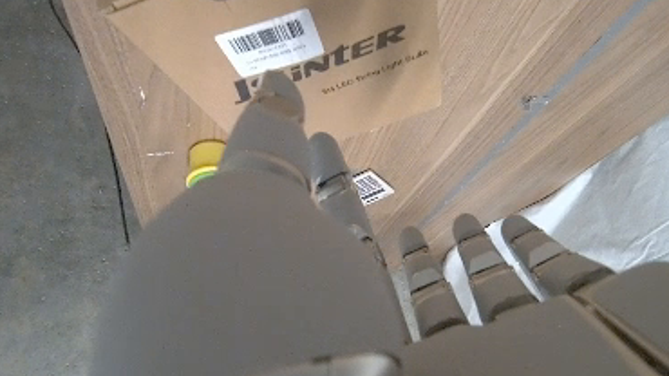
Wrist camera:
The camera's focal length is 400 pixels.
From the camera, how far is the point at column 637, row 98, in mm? 521 mm or so.
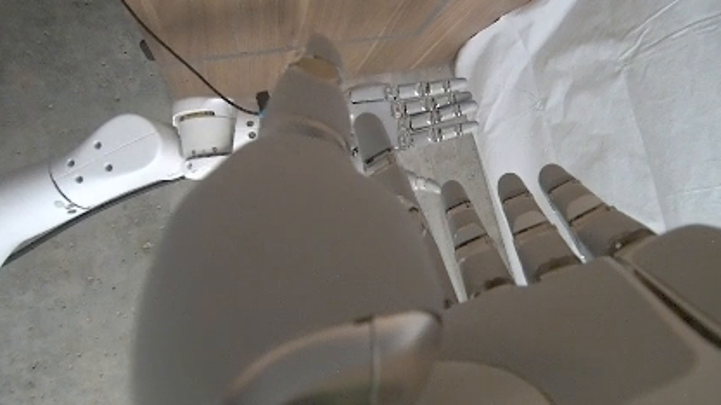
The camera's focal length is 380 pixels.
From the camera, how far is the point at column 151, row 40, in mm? 608 mm or so.
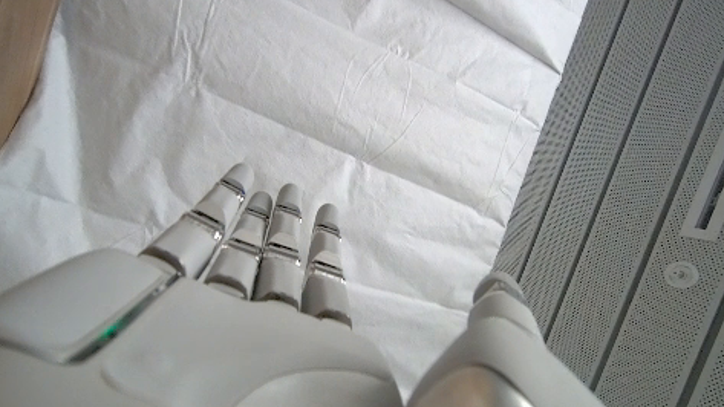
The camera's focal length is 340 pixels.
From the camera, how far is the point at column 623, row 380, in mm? 1098 mm or so.
